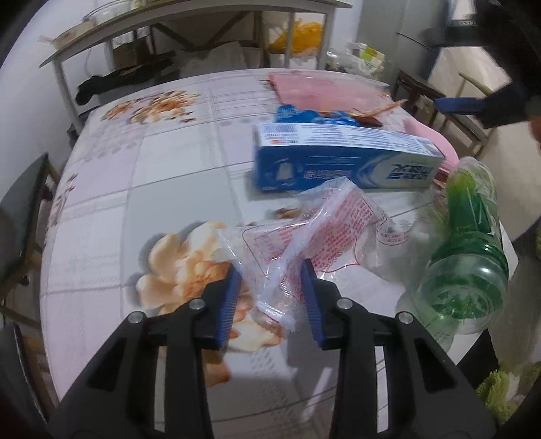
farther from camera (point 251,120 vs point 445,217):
point 251,120
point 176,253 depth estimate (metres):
0.133
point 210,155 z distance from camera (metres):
0.198
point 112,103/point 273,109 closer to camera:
point 273,109
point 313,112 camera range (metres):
0.196
